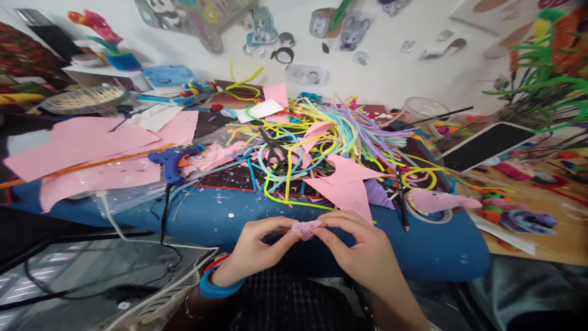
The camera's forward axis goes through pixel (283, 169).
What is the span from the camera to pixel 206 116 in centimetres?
42.0

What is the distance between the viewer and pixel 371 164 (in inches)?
14.06

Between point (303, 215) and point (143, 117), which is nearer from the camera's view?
point (303, 215)

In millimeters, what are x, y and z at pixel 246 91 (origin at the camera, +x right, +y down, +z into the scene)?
(-137, -382, 539)

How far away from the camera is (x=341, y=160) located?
31.9 cm

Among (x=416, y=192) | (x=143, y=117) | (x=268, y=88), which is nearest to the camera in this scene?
(x=416, y=192)

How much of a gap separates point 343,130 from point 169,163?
404mm

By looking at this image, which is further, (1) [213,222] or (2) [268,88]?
(2) [268,88]

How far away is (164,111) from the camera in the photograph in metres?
0.413

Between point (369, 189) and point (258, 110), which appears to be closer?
point (369, 189)

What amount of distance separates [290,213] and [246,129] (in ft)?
0.973

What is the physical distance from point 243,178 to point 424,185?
0.411 meters

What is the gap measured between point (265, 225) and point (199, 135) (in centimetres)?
35.4

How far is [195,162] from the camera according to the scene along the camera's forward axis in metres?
0.313

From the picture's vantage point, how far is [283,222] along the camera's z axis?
0.188 meters

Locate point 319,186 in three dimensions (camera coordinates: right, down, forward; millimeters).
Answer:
(71, 46, 285)

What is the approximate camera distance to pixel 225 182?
299mm

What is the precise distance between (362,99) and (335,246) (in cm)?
66.9

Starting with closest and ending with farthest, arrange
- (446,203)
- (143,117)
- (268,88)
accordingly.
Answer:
(446,203) → (143,117) → (268,88)

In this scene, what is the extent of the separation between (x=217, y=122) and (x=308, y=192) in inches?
14.14

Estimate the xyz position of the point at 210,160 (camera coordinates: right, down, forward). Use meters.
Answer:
(-0.159, -0.024, 0.319)

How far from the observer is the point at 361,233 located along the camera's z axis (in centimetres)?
16.3

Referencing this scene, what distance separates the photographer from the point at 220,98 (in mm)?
509
